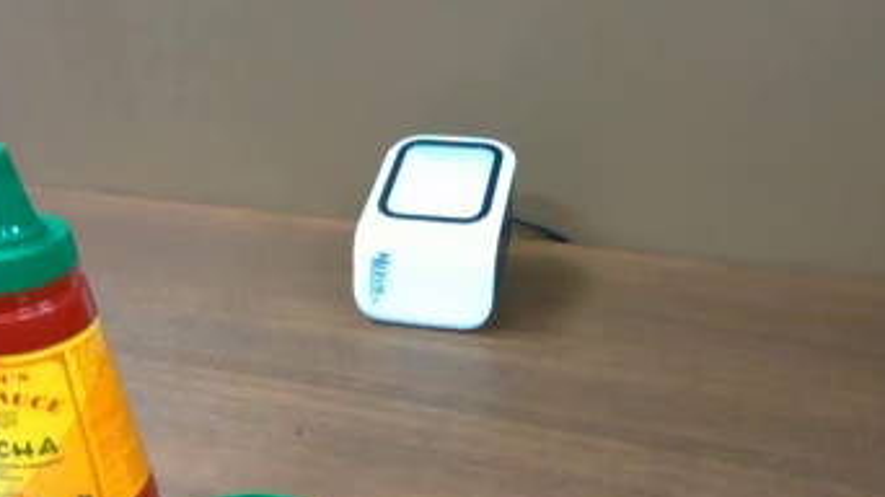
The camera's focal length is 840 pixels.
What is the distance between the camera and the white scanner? approximately 51.3 cm
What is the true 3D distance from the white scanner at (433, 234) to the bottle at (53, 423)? approximately 27.1 cm
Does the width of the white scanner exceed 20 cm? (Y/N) N
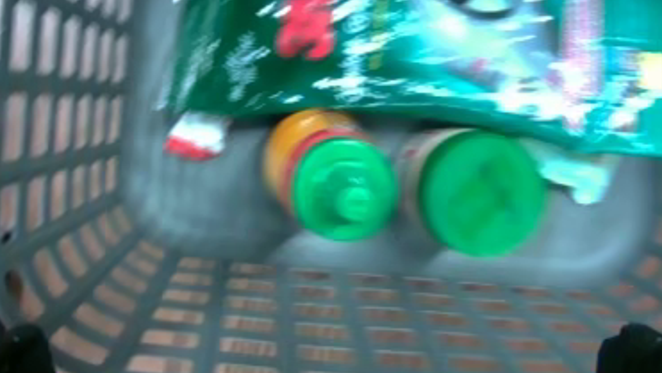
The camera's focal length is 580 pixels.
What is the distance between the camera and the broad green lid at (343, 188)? approximately 27.0 cm
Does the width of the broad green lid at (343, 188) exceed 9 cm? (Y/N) N
